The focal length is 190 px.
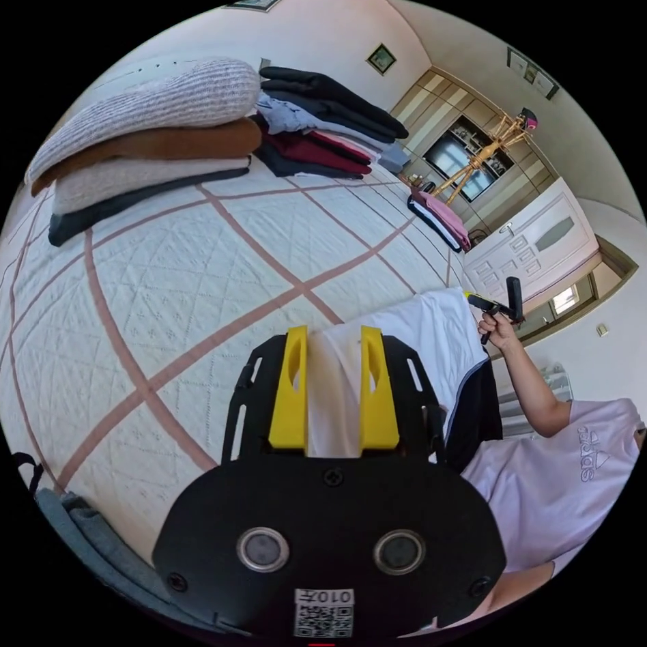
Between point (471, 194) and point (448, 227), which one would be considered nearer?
point (448, 227)

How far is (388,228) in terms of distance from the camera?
1.365 feet

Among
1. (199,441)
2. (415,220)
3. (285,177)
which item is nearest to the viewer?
(199,441)

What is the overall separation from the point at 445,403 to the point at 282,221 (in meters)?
0.37

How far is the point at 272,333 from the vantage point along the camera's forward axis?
177 mm

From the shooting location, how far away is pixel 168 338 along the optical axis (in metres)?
0.13

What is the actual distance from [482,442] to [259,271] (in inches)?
22.57

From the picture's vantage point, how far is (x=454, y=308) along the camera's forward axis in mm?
359

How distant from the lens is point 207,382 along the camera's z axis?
0.13 metres

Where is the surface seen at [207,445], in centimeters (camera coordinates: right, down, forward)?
(-8.7, 8.9, 11.0)

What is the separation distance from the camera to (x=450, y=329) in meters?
0.32

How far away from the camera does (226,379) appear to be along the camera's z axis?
5.52 inches

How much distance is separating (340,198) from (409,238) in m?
0.21

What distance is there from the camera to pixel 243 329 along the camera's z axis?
0.546ft

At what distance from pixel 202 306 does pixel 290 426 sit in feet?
0.48

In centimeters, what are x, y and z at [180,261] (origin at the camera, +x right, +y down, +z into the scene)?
(-15.0, -6.6, 16.4)

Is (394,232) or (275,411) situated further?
(394,232)

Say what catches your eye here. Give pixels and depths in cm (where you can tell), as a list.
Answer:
- quilted bed [200, 269]: 17.1 cm
- wardrobe [466, 150]
- white door [534, 246]
